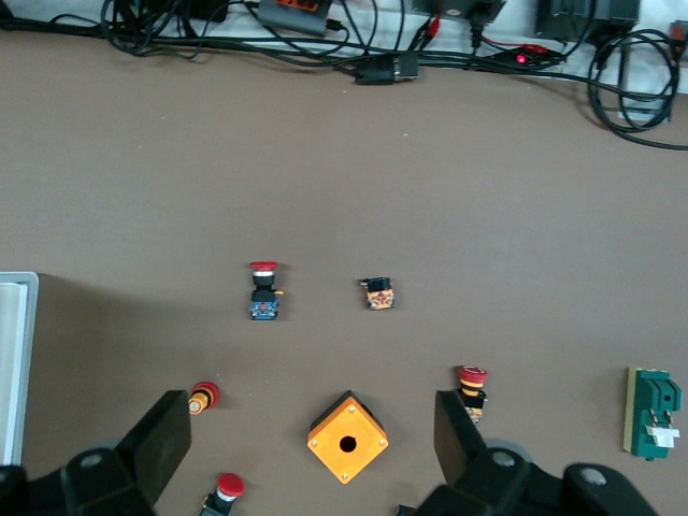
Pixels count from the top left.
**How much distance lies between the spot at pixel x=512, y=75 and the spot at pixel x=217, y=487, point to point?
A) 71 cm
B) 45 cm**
A

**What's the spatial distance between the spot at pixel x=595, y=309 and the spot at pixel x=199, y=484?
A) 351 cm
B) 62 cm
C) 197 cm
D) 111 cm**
B

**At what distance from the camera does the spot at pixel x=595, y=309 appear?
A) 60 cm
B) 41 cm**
A

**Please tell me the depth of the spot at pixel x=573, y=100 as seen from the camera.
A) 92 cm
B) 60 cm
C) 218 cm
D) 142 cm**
B

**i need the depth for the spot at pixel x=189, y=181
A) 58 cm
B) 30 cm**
A

